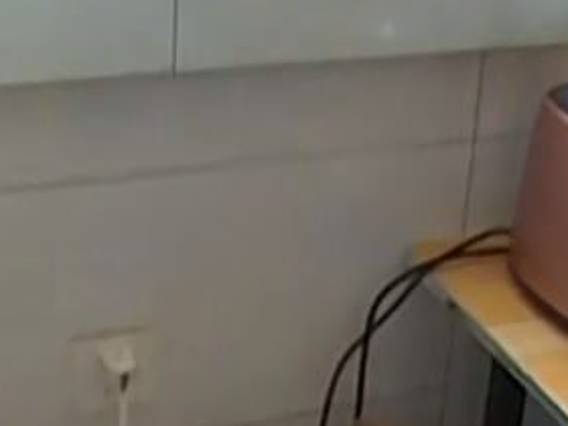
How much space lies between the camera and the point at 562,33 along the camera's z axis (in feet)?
4.140

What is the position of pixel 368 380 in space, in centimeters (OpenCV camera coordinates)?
(8.9, 17.6, 137.1)

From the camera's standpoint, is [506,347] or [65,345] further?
[65,345]

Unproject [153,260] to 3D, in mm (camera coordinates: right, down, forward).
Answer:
(-129, 47, 1285)

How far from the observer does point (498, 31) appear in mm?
1234

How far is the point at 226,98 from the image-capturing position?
3.790 feet

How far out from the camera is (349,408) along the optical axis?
4.559ft

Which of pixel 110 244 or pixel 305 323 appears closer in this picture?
pixel 110 244

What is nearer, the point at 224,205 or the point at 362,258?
the point at 224,205

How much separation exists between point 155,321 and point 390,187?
278 millimetres

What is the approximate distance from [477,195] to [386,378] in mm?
218

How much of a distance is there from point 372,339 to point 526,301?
17.2 centimetres

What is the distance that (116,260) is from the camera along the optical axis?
127.5 cm

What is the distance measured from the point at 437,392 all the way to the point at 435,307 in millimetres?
139

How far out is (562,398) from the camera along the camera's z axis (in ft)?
3.651

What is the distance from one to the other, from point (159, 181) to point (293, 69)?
0.544 feet

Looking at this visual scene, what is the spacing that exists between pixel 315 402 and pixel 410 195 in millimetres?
271

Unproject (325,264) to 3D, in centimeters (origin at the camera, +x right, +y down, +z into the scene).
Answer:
(4.4, 5.5, 137.3)

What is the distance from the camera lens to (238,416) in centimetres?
144.5

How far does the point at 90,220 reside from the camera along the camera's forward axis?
122.7cm

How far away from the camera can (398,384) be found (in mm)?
1402
